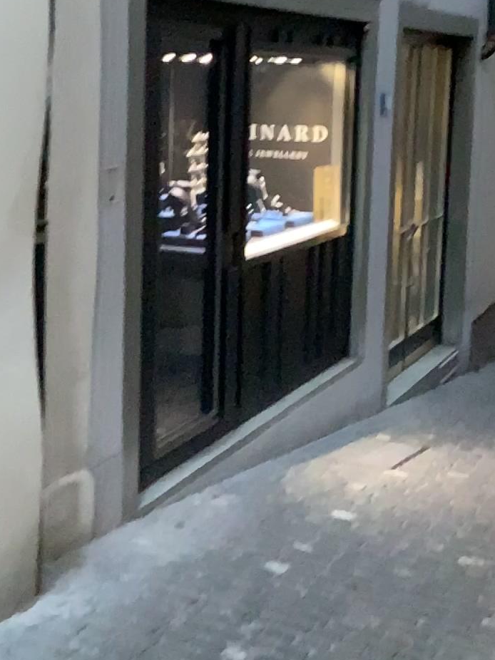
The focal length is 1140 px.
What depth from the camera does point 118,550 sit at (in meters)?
4.33

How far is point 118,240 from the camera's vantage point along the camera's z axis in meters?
4.28

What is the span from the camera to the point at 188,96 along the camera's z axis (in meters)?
4.81

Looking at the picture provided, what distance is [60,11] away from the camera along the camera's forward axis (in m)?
3.65

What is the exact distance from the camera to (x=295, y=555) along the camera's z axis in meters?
4.49

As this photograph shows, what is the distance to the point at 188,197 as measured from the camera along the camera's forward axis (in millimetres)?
4860

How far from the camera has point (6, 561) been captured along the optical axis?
345cm

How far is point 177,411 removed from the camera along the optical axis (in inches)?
199

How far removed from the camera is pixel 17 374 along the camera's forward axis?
11.0 feet
